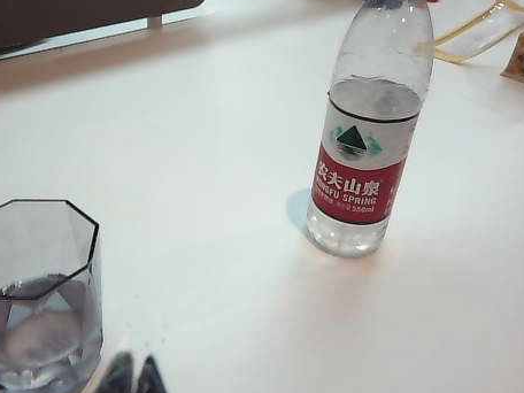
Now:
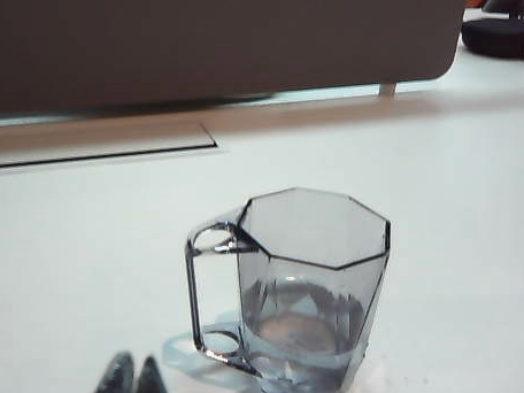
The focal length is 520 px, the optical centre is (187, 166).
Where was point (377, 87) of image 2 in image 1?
[145, 21]
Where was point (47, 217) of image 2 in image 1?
out of view
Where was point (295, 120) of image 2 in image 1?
[64, 69]
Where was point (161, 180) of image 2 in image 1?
out of view
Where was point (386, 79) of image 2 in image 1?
[150, 13]
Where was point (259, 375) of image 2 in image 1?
[5, 388]
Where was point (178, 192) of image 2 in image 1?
out of view
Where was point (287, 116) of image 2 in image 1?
[56, 65]
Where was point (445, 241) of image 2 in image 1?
[193, 189]
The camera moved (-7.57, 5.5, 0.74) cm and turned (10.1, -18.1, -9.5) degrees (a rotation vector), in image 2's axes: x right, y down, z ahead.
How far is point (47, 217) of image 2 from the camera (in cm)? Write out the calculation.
In image 1: out of view, so can't triangulate
Depth by eye ~ 49.2 cm
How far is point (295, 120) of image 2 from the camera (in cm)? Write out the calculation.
In image 1: (64, 69)
Lens distortion: small
With the camera's turn undone = (64, 69) rotated by (-10.1, 18.1, 9.5) degrees = (240, 158)
Shift in x = 240 - 295 = -55 px
Pixels from centre = 240 - 187 = 53 px
Depth = (focal length * move right - pixels from centre * move ahead) / shift = (520 * (-7.57) - 53 * 0.74) / (-55) = (-3936.4 - 39.22) / (-55) = -3975.62 / (-55) = 72.3 cm
